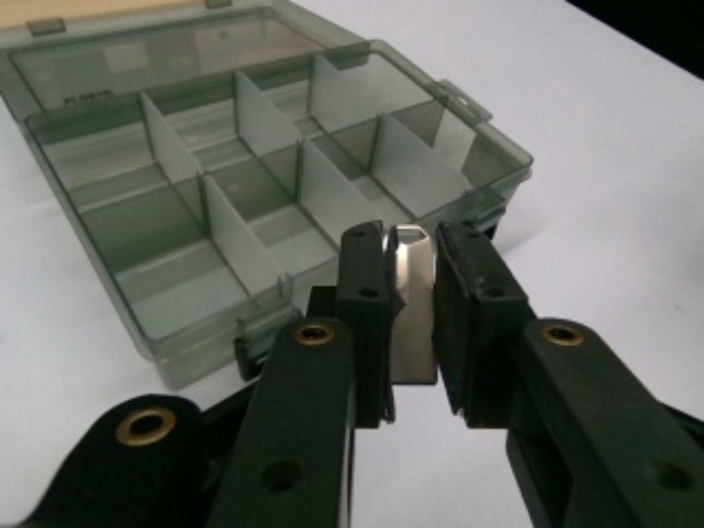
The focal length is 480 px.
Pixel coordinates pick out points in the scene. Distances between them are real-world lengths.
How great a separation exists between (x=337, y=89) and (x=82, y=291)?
0.162 metres

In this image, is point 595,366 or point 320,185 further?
point 320,185

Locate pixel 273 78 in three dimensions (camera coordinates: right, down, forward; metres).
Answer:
(-0.043, -0.103, 0.267)

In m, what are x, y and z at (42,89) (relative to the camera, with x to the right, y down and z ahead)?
(-0.166, -0.094, 0.265)

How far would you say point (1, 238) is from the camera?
8.50 inches

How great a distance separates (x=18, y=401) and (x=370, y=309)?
15.9cm

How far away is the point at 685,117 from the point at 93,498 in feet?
1.519

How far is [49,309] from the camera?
198 mm

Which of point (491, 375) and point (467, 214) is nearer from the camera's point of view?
point (491, 375)

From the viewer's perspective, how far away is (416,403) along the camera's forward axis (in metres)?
0.191

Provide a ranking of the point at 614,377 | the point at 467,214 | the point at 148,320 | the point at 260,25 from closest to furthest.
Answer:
the point at 614,377 < the point at 148,320 < the point at 467,214 < the point at 260,25

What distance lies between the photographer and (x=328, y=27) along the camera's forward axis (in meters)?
0.335

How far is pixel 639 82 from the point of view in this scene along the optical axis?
400mm

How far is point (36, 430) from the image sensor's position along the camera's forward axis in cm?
16.8

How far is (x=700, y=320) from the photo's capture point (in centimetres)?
23.9

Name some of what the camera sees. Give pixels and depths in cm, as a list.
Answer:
- small flat metal plate [412, 300]: 9.5 cm

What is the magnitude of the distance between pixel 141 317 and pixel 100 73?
0.173 meters

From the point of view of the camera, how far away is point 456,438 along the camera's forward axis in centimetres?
18.4
